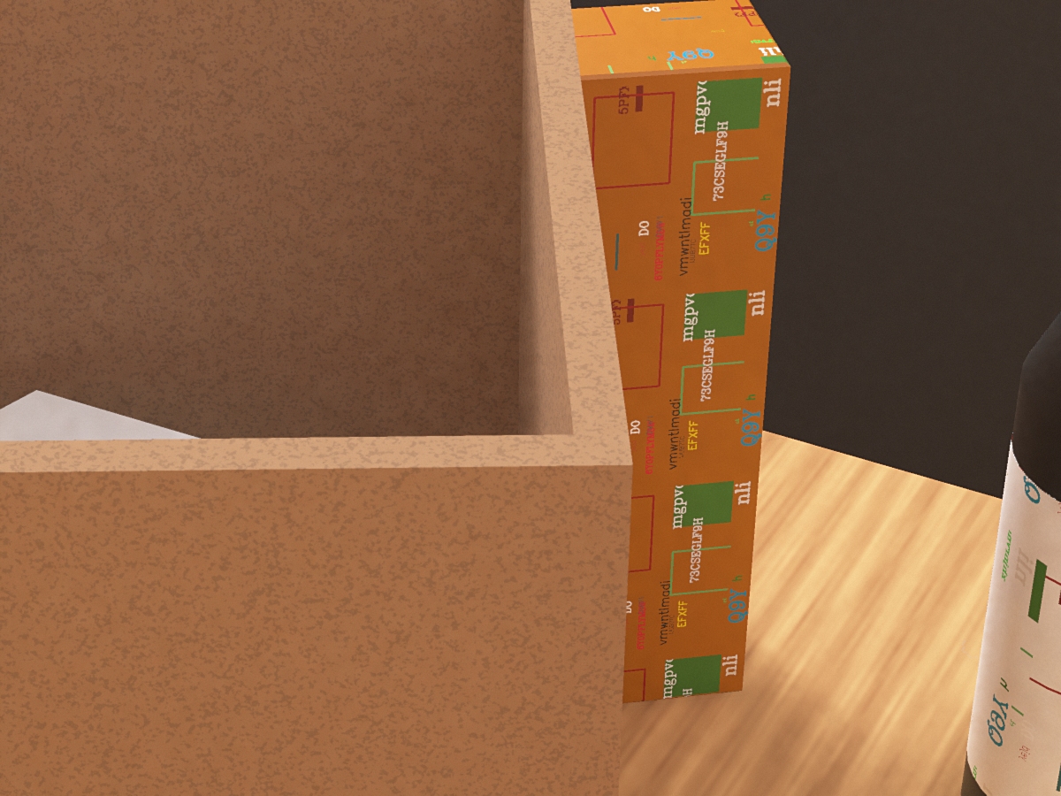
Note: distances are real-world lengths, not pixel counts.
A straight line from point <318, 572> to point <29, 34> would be 0.203 meters long.
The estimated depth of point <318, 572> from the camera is 0.358 meters.
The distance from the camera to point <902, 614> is 0.681 meters.
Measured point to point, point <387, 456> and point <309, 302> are 0.209 meters apart.
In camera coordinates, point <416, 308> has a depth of 0.558 meters.
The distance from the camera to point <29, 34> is 0.518 meters.
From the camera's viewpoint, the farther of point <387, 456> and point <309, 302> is point <309, 302>.
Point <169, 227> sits 0.544 meters from the camera.
